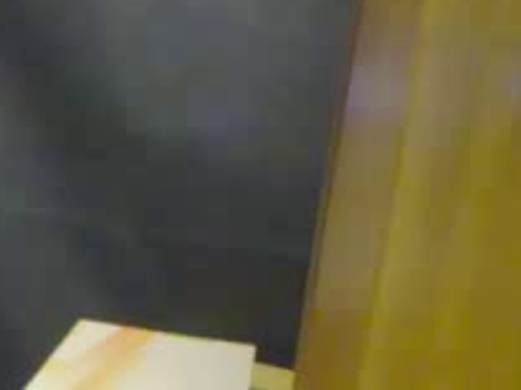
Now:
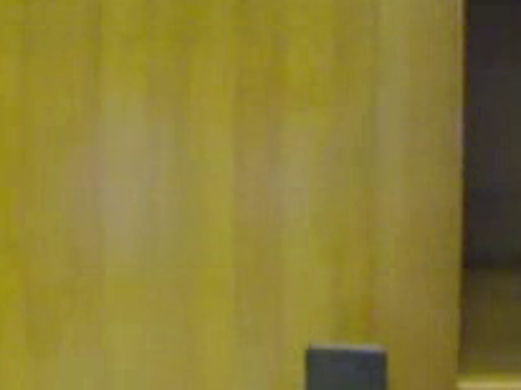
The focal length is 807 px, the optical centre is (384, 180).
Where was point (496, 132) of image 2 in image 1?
out of view
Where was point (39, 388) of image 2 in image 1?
[470, 184]
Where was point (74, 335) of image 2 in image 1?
out of view
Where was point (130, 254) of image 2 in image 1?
out of view
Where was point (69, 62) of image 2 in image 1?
out of view
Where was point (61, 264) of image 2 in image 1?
out of view
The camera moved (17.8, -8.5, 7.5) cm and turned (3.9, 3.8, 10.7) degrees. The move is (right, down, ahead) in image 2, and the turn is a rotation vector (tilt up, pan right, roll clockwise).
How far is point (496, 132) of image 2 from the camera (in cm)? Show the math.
Same point in image 1: out of view, so can't triangulate
Depth by eye ≈ 68.7 cm
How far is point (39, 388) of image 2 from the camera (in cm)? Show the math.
Same point in image 1: (470, 184)
Lens distortion: too large to triangulate
Depth by eye ≈ 33.8 cm
